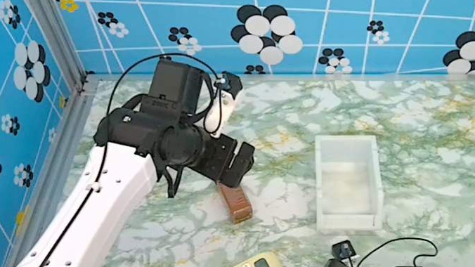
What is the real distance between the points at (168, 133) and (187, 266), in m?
0.45
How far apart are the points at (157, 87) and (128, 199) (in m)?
0.15
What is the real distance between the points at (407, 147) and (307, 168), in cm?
22.1
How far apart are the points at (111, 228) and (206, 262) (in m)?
0.46
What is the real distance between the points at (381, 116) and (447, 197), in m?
0.24
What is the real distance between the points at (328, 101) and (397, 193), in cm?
27.8
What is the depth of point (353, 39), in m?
1.19
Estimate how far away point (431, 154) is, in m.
1.09
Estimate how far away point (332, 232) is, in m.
0.97
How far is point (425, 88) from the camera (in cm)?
120.8
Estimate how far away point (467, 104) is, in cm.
117.4
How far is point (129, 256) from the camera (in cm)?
94.7
